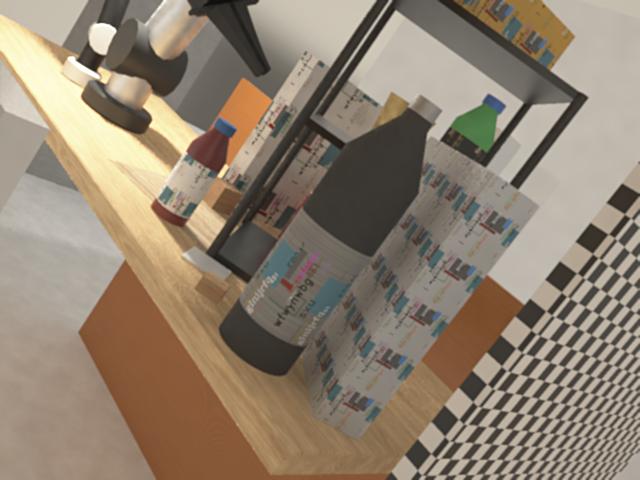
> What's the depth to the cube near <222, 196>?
Approximately 1098mm.
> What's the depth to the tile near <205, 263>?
Approximately 847mm.
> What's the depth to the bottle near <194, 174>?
Approximately 890mm.
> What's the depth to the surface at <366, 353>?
Approximately 649mm.
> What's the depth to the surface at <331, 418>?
Approximately 666mm.
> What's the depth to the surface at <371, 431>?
Approximately 721mm.
